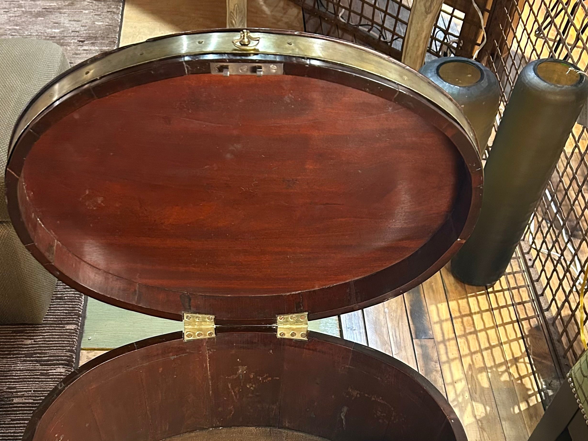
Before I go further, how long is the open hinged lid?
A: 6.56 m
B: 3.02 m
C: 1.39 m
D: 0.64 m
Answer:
D
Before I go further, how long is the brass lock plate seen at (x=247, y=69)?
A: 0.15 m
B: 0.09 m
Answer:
B
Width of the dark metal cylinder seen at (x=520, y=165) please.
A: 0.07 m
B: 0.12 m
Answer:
B
